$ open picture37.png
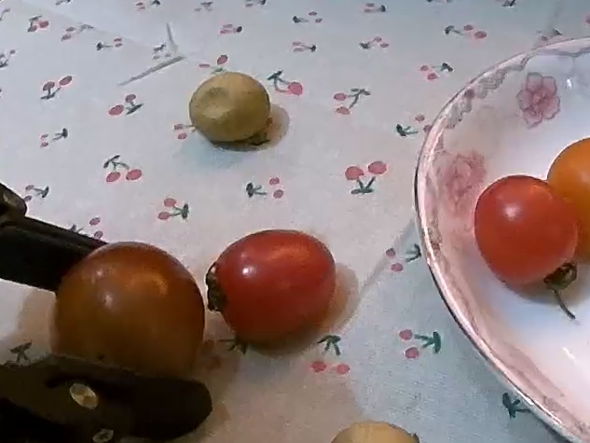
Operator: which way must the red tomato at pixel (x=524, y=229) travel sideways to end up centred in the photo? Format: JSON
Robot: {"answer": "left"}
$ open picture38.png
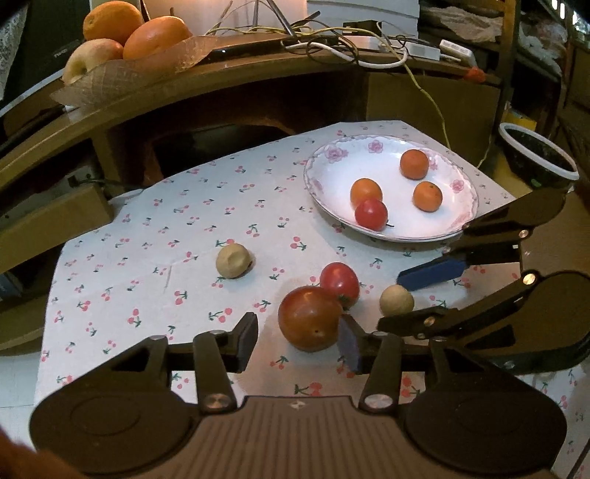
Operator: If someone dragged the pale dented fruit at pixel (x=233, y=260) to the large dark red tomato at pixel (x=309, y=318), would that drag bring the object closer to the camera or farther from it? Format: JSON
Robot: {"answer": "closer"}
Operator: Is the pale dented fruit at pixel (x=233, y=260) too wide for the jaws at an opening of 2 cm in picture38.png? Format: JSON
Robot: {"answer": true}
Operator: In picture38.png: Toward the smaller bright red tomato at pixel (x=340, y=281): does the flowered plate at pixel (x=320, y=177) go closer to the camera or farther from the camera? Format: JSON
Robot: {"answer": "closer"}
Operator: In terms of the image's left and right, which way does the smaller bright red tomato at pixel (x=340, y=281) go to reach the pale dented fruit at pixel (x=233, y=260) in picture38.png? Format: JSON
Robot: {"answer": "left"}
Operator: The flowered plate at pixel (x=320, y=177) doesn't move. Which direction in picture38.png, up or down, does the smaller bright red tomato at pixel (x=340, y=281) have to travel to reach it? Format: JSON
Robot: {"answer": "up"}
